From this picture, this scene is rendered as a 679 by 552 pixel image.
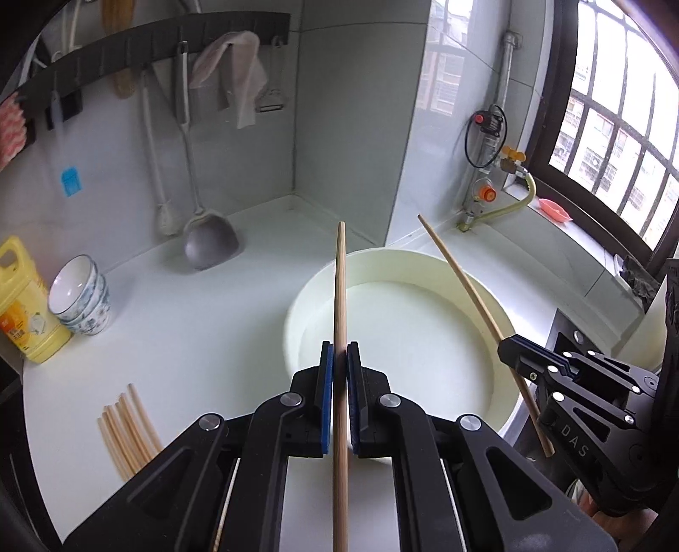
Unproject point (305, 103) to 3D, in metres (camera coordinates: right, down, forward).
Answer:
(-0.065, -0.344, 0.409)

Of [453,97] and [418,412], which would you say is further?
[453,97]

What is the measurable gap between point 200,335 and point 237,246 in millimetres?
178

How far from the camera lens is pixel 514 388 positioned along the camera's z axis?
0.237 meters

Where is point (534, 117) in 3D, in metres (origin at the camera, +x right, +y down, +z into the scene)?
(0.472, -0.401, 0.396)

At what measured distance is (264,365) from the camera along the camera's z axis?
0.314 metres

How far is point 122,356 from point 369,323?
37.8cm

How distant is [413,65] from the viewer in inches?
9.20

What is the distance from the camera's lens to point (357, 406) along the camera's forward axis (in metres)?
0.079

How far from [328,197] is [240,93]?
263mm

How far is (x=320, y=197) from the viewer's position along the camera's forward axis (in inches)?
19.98

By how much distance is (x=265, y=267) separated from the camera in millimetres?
440

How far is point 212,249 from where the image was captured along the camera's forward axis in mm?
404

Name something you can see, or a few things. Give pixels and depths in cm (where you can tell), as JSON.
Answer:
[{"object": "yellow detergent bottle", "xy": [26, 306]}, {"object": "worktop", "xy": [191, 306], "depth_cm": 36.4}, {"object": "wooden chopstick", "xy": [340, 297], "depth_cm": 15.3}, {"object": "ladle", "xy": [210, 242], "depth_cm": 39.5}, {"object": "white basin", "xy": [442, 267]}]

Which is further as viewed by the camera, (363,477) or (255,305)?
(255,305)

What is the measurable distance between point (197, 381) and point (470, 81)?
62.7cm

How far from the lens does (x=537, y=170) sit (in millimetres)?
504

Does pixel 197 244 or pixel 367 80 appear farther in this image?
pixel 197 244
